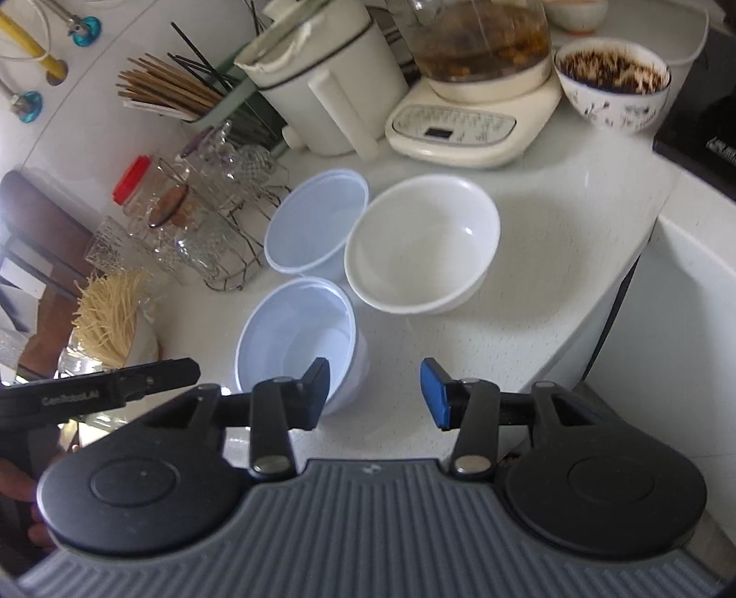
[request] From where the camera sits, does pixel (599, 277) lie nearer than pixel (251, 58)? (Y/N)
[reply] Y.
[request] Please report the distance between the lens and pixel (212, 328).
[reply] About 0.386 m.
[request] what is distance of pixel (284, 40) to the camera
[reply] About 0.277 m.
